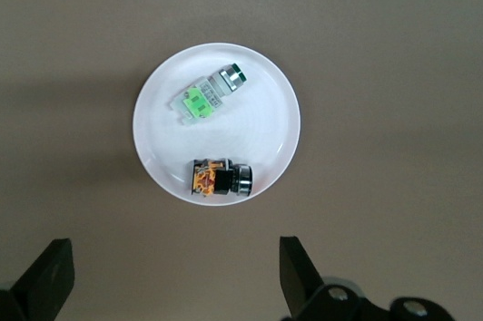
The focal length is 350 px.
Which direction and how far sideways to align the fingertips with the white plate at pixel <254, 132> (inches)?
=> Right by 3.0 inches
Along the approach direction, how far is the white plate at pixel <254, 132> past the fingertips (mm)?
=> 244 millimeters
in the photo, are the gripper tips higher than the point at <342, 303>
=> Yes
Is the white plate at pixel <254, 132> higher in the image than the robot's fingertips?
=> Yes
